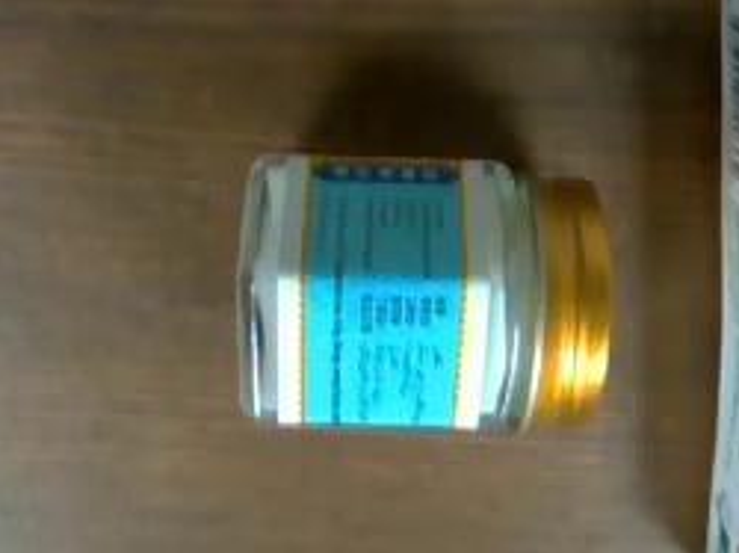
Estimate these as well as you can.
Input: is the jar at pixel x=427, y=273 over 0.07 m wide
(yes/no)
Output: No
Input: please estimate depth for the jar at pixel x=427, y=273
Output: 5 in
